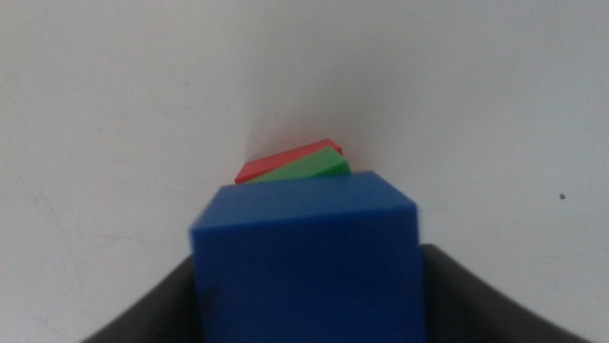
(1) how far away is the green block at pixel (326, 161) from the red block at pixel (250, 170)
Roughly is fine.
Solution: Around 0.04 metres.
